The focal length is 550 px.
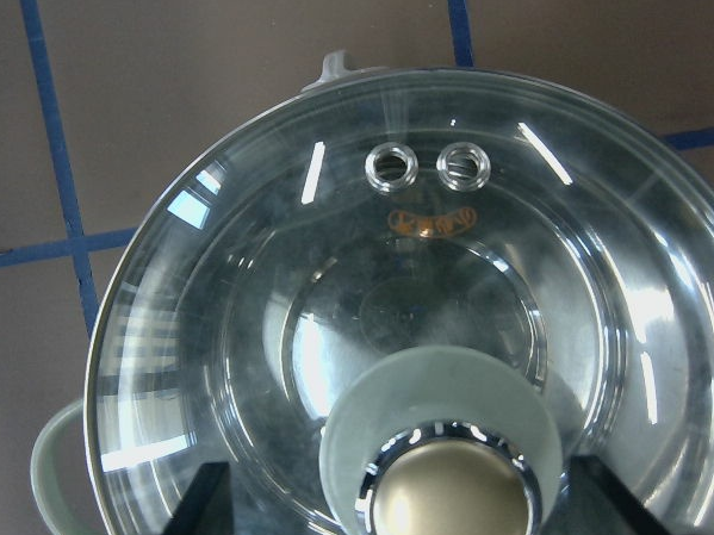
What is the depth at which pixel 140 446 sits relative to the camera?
0.20 m

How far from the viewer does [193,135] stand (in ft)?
1.03

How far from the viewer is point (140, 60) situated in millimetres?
309

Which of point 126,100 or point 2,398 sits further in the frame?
point 2,398

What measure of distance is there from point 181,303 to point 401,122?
0.11 metres

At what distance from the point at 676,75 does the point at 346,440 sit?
0.27 m

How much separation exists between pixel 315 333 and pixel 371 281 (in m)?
0.04

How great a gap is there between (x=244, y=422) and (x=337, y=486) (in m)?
0.10

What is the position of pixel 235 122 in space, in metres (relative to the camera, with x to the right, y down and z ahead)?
(-0.069, -0.082, 0.311)

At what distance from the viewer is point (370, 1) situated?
0.30 metres

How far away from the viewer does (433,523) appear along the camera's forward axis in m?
0.13

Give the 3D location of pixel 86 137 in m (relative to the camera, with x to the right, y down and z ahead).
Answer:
(-0.155, -0.075, 0.316)

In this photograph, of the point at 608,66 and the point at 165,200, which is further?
the point at 608,66

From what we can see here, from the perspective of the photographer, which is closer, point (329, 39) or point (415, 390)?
point (415, 390)

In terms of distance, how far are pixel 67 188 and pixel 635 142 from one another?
295 millimetres

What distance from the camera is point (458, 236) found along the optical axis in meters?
0.25

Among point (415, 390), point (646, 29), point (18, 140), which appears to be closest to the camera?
point (415, 390)

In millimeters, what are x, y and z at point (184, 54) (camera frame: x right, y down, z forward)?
(-97, -120, 308)

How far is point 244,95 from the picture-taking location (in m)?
0.31

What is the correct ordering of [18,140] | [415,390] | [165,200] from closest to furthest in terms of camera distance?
1. [415,390]
2. [165,200]
3. [18,140]

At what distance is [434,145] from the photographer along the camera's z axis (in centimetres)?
20.8

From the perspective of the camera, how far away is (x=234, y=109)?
310 mm

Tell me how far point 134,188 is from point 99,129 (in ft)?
0.13
